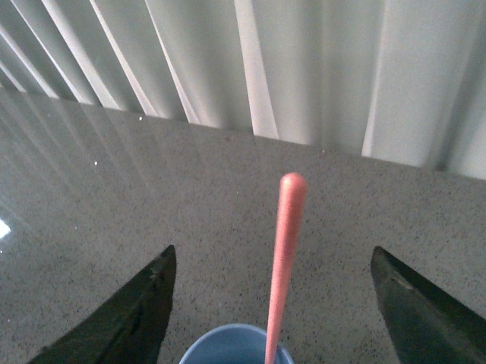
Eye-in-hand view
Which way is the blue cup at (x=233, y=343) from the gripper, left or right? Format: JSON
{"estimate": "left"}
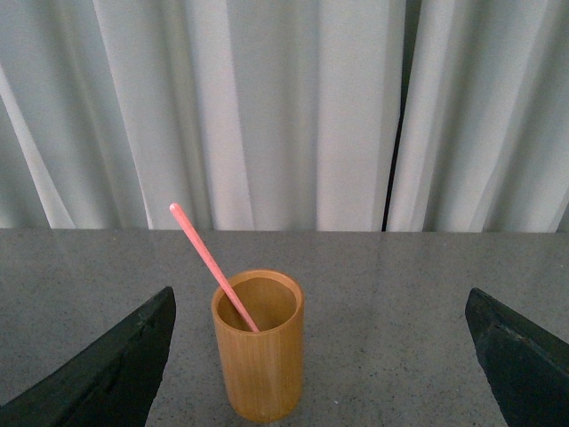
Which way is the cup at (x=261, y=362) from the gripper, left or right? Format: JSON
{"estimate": "left"}
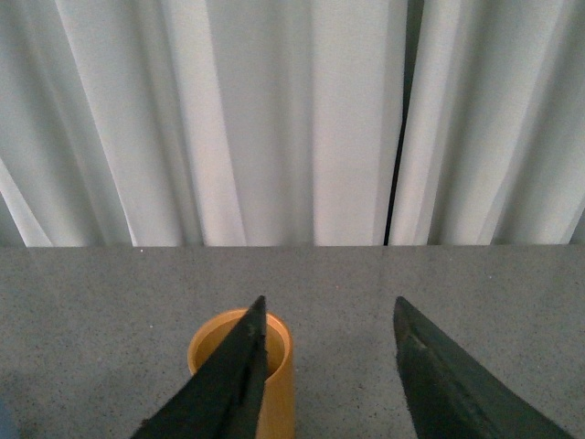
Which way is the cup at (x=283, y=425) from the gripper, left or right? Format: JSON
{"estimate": "left"}
